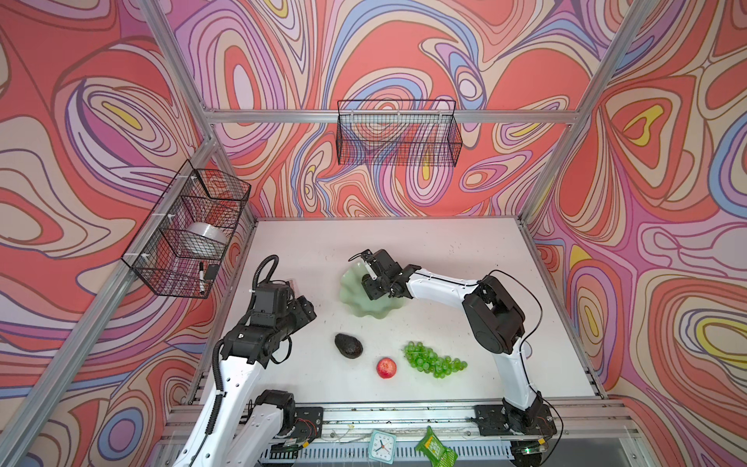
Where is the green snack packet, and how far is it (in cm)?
(429, 441), 71.2 cm
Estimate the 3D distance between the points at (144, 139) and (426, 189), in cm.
91.6
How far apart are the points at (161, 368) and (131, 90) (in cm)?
68.5
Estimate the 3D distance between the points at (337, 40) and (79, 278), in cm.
81.4
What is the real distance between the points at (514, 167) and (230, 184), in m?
1.014
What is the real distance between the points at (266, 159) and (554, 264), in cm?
115.3
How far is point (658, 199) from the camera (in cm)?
67.5
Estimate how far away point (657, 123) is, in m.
0.683
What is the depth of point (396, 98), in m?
0.915
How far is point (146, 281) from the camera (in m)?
0.649
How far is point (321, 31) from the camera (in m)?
0.775
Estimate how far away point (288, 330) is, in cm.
63.8
